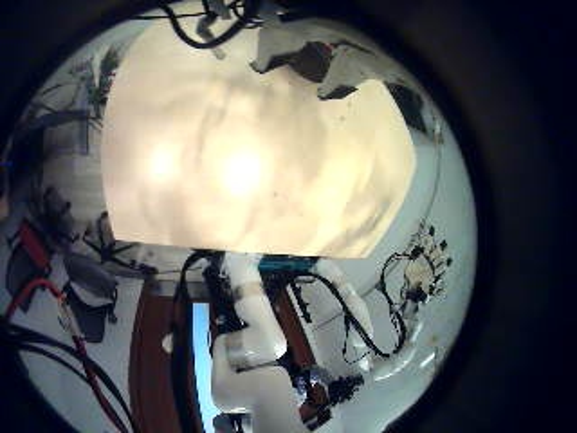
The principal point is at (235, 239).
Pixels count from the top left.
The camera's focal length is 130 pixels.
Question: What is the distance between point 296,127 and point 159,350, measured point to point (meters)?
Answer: 1.622 m

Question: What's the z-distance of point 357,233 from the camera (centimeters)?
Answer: 45.2 cm

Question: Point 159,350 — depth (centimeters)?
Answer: 89.1 cm

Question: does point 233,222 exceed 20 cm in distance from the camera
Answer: yes

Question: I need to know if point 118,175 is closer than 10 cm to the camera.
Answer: no

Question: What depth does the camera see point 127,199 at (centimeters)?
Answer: 22.6 cm

